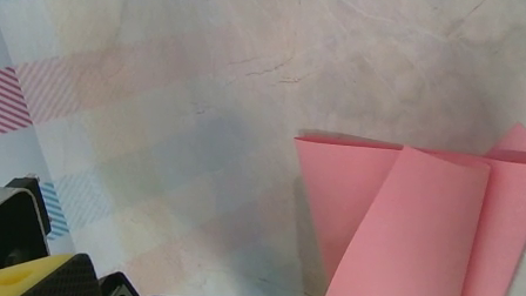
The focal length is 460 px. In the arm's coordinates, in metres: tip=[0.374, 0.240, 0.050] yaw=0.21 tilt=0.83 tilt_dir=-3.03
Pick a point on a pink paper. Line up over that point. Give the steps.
Pink paper: at (425, 229)
Where the gripper would land: (410, 215)
Error right in the picture ≈ 0.005 m
Error up in the picture ≈ -0.002 m
Picture right, in the arm's axes = (cos(yaw), sin(yaw)) = (cos(0.21), sin(0.21)) = (0.978, 0.208)
Picture up, in the arm's axes = (-sin(yaw), cos(yaw)) = (-0.208, 0.978)
Move = error right · picture right + error up · picture up = 0.005 · (0.978, 0.208) + (-0.002) · (-0.208, 0.978) = (0.005, -0.001) m
Goal = tip + move = (0.374, 0.240) + (0.005, -0.001) = (0.379, 0.239) m
Length of the move = √(0.005² + (-0.001)²) = 0.005 m
Already lined up (within 0.02 m)? 0.005 < 0.02, so yes
